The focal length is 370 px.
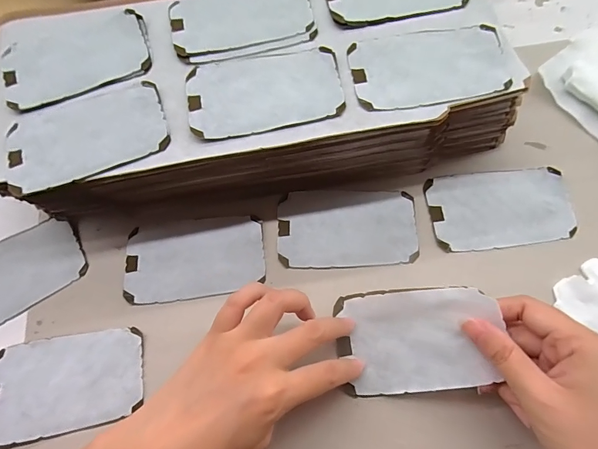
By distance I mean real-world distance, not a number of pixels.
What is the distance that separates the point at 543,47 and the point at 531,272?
246mm

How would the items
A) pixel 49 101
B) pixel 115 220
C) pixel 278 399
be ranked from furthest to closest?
pixel 115 220, pixel 49 101, pixel 278 399

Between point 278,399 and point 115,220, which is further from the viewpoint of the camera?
point 115,220

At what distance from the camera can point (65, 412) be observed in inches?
10.74

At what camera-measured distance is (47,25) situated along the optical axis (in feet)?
1.031

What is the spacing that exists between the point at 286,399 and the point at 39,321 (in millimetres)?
225

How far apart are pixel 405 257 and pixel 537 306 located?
0.334 ft

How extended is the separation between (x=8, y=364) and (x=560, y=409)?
38.6cm

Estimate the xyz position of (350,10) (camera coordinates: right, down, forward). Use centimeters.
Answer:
(4.4, -18.4, 31.4)

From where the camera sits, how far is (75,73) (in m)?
0.308

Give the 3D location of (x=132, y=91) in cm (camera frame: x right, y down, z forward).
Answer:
(-13.4, -10.7, 29.4)

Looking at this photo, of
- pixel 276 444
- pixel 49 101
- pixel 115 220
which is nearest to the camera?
pixel 276 444

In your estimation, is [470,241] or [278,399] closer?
[278,399]

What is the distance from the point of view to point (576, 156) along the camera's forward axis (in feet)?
1.095

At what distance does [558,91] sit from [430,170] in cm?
15.3

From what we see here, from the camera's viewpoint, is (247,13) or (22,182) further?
(247,13)

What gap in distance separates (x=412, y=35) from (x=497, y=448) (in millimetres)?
324

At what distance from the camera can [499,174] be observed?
33.6cm

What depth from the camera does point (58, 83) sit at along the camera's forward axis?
30.4 centimetres

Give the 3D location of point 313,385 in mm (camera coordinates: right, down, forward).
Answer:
(9, 102, 232)

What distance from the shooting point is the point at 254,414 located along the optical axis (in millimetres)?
213

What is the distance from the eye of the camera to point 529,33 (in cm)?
39.2

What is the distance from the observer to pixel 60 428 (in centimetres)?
26.9
